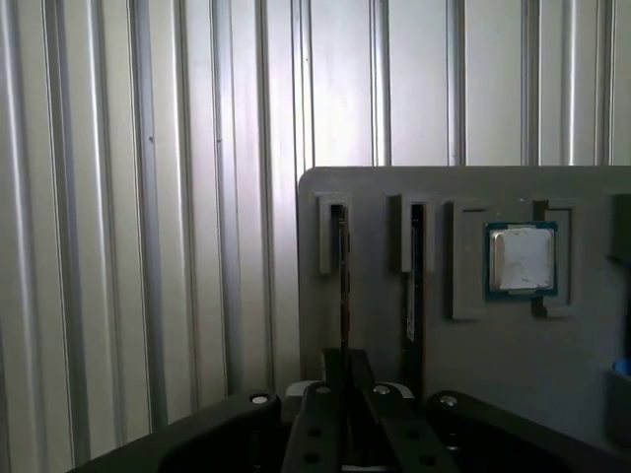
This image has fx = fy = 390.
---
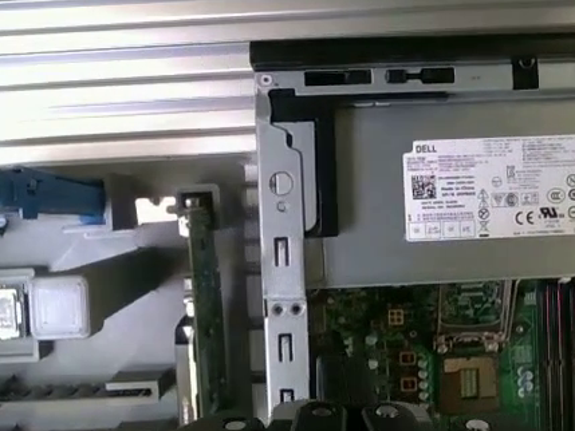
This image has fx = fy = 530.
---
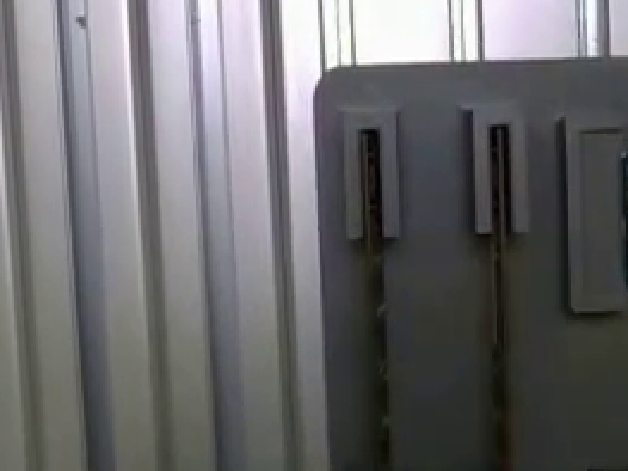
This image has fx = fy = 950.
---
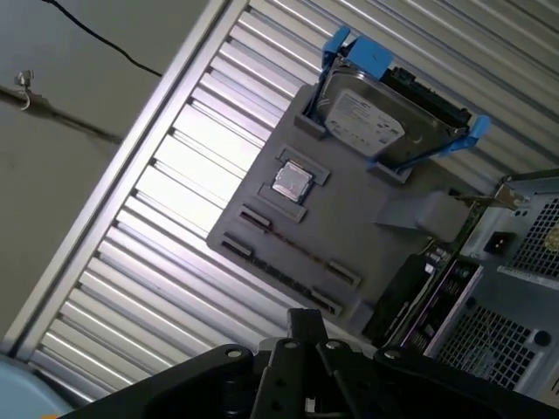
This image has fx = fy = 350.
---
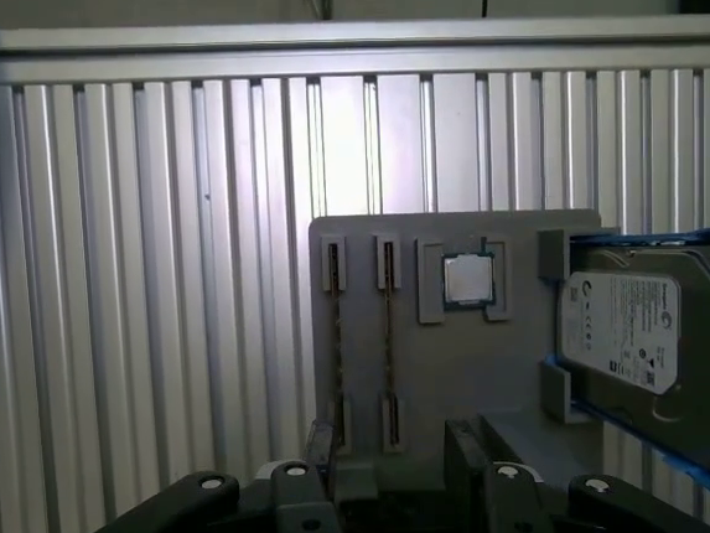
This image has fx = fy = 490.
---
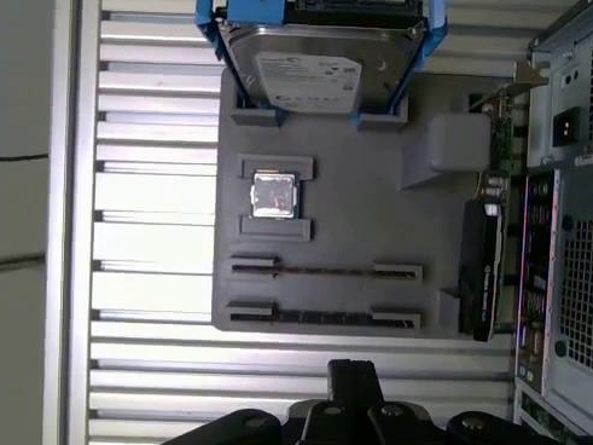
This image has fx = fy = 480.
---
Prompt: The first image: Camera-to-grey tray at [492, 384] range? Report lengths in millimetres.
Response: I'd say 198mm.

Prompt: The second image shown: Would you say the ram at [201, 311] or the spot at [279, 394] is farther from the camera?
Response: The ram at [201, 311], I'd say.

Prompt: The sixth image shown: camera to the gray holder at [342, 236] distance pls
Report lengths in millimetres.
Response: The gray holder at [342, 236] sits about 368mm away.

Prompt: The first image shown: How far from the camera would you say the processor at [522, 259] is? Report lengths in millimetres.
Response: I'd say 183mm.

